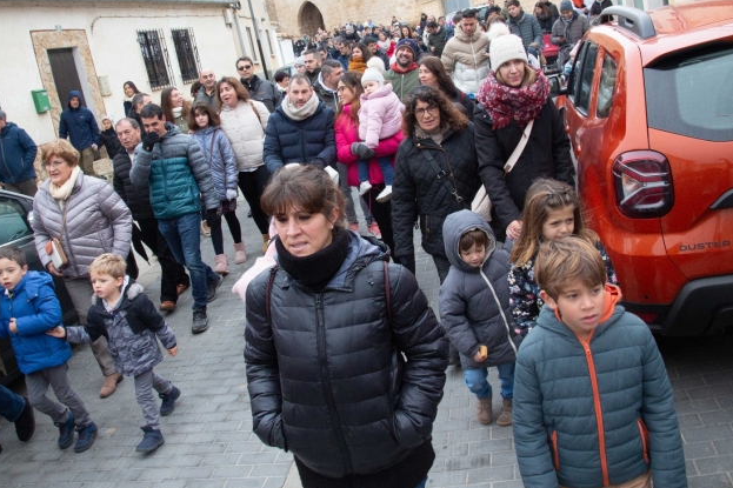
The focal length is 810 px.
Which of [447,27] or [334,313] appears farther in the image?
[447,27]

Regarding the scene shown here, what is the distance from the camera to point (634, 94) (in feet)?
13.6

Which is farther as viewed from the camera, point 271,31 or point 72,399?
point 271,31

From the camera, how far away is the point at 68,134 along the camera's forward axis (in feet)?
46.3

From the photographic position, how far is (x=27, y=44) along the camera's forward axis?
1519 cm

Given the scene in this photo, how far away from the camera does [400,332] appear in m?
2.83

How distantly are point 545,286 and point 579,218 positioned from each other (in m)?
1.05

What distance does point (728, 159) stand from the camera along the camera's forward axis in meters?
3.84

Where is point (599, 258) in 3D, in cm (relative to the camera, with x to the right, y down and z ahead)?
(81, 5, 285)

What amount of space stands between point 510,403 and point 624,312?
6.39 feet

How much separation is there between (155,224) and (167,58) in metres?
14.4

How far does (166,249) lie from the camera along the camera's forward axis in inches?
311

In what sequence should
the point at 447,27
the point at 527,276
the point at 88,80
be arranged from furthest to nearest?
the point at 447,27
the point at 88,80
the point at 527,276

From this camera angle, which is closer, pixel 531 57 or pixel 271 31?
pixel 531 57

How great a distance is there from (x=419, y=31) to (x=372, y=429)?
30.0 meters

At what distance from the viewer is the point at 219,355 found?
6690mm

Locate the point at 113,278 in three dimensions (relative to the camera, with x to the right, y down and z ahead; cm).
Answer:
(-162, 22, 516)

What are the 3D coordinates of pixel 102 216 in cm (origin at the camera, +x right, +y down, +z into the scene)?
(-203, -21, 623)

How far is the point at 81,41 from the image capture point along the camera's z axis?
17.0 meters

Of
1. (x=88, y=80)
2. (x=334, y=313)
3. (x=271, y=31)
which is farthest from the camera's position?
(x=271, y=31)

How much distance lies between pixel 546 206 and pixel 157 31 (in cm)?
1884

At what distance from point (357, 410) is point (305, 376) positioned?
212 mm

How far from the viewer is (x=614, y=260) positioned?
418 centimetres
